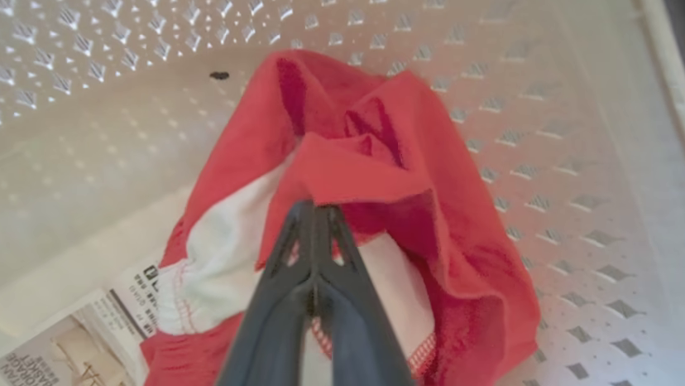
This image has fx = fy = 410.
**Question:** distance from camera to the surface at (x=46, y=368), in mm? Leave out the unit.
**Answer:** 155

**Question:** Need depth of the red-and-white garment at (x=399, y=148) from the camera. Report lengths in mm. Leave out the unit.
**Answer:** 119

**Question:** Please verify whether the lens is less than 200 mm from the surface at (x=562, y=204). Answer yes or no.
**Answer:** Yes

**Question:** farther from camera: the surface at (x=545, y=229) or the surface at (x=90, y=325)?
**Answer:** surface at (x=90, y=325)

**Question:** What's the depth to the surface at (x=9, y=182), in mm? Leave out the unit.
**Answer:** 144

